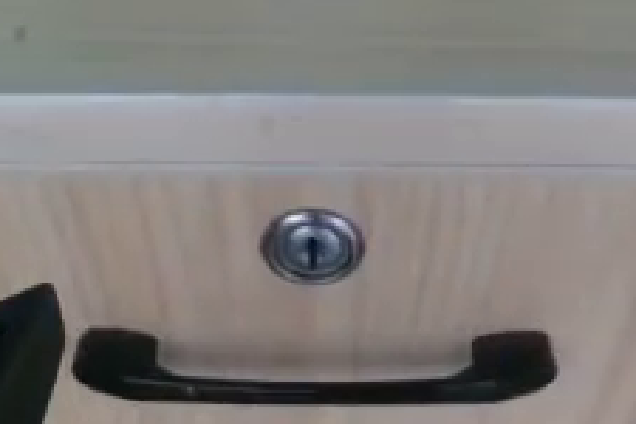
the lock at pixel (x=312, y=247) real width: 0.025 metres
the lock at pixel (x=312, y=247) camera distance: 0.229 metres
